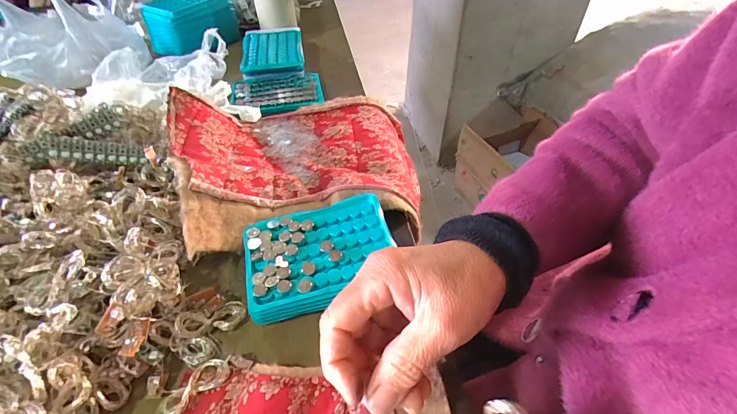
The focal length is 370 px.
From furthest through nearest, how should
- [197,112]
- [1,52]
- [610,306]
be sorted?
[1,52] → [197,112] → [610,306]

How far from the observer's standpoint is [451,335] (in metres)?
0.207

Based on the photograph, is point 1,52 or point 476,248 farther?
point 1,52

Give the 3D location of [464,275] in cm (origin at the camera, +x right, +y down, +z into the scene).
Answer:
(5.6, 4.0, 21.8)

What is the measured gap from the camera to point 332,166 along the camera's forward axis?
43.9cm

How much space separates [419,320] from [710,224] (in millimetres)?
175

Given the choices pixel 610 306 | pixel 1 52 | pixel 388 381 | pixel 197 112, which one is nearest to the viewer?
pixel 388 381

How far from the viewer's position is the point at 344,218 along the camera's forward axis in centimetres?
35.6

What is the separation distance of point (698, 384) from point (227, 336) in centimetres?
30.3

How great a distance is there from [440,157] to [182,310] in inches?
50.41

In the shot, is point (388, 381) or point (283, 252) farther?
point (283, 252)

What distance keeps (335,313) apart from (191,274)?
193 mm

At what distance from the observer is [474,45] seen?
1150 mm

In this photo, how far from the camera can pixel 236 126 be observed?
18.96 inches

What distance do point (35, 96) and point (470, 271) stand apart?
470 mm

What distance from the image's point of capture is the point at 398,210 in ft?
1.259

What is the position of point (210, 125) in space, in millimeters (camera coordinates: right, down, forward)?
(-187, -96, 442)

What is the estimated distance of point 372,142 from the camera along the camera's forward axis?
0.470 m

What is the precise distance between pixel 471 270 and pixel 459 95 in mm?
1146

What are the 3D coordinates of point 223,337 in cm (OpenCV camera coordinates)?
(-11.8, 10.6, 30.4)

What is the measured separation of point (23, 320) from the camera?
0.284 metres

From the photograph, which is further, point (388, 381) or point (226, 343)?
point (226, 343)

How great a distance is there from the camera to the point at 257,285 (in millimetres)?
304
